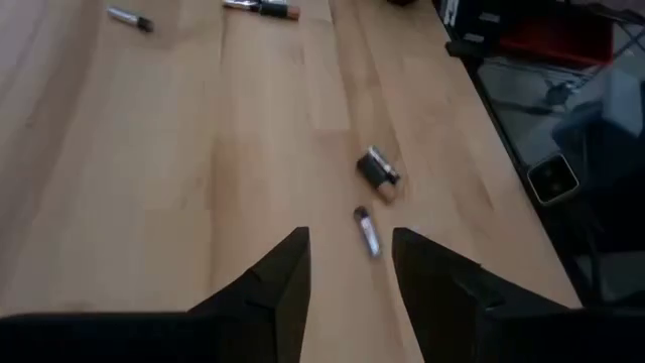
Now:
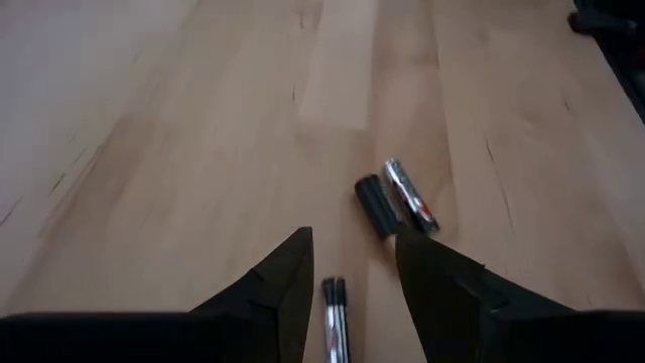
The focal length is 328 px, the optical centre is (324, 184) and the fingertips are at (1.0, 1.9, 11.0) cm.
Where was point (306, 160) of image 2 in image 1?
[326, 152]
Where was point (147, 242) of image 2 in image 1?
[264, 209]
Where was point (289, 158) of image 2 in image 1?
[317, 153]
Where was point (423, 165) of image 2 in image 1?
[386, 147]
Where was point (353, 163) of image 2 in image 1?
[349, 151]
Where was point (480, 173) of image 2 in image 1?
[414, 149]
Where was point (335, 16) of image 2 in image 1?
[312, 54]
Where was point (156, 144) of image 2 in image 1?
[243, 152]
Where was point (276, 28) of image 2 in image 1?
[280, 67]
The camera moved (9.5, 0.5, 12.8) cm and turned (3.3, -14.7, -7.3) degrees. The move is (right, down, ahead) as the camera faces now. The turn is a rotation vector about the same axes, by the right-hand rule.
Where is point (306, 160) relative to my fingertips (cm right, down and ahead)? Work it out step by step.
Match in image 1: (326, 152)
Lens distortion: small
Corrected for the turn = (326, 152) rotated by (-3.3, 14.7, 7.3) degrees = (415, 176)
Disparity in x = 415 - 306 = 109 px
Pixels from centre = 415 - 324 = 91 px
Depth = (focal length * move right - pixels from centre * move ahead) / disparity = (328 * 9.5 - 91 * 12.8) / 109 = (3116 - 1164.8) / 109 = 1951.2 / 109 = 17.9 cm
Right of the camera = (x - centre x) * depth / focal length = (306 - 324) * 17.9 / 328 = -1.0 cm
Down from the camera = (y - centre y) * depth / focal length = (160 - 184) * 17.9 / 328 = -1.3 cm
Offset = (right, down, depth) - fingertips = (-1.0, -1.3, 17.9) - (1.0, 1.9, 11.0) = (-2.0, -3.2, 6.9) cm
Between the fingers? no
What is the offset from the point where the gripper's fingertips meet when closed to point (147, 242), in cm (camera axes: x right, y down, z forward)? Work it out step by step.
Match in image 1: (264, 209)
Lens distortion: small
Corrected for the turn = (264, 209) rotated by (-3.3, 14.7, 7.3) degrees = (345, 225)
Disparity in x = 345 - 147 = 198 px
Pixels from centre = 345 - 324 = 21 px
Depth = (focal length * move right - pixels from centre * move ahead) / disparity = (328 * 9.5 - 21 * 12.8) / 198 = (3116 - 268.8) / 198 = 2847.2 / 198 = 14.4 cm
Right of the camera = (x - centre x) * depth / focal length = (147 - 324) * 14.4 / 328 = -7.8 cm
Down from the camera = (y - centre y) * depth / focal length = (242 - 184) * 14.4 / 328 = 2.5 cm
Offset = (right, down, depth) - fingertips = (-7.8, 2.5, 14.4) - (1.0, 1.9, 11.0) = (-8.8, 0.6, 3.4) cm
Between the fingers? no
